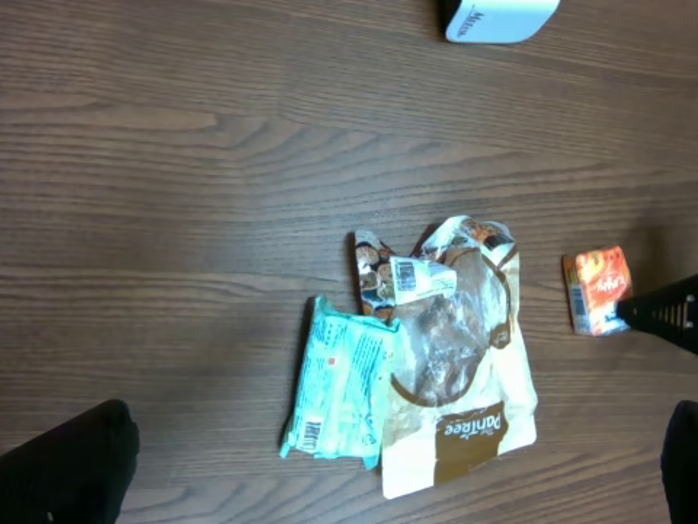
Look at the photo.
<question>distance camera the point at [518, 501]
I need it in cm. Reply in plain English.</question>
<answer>In this image, the depth of the point at [518, 501] is roughly 42.2 centimeters.</answer>
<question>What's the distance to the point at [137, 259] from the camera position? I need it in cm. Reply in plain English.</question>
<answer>The distance from the camera to the point at [137, 259] is 35.7 centimeters.</answer>
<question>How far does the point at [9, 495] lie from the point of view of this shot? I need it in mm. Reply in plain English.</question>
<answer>From the lens, the point at [9, 495] is about 68 millimeters away.</answer>
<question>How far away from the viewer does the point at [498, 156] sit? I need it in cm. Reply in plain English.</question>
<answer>From the lens, the point at [498, 156] is about 42.1 centimeters away.</answer>
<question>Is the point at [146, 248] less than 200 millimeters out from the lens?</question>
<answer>No.</answer>
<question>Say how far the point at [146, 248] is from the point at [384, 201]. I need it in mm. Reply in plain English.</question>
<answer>Going straight from the point at [146, 248] to the point at [384, 201] covers 189 millimeters.</answer>
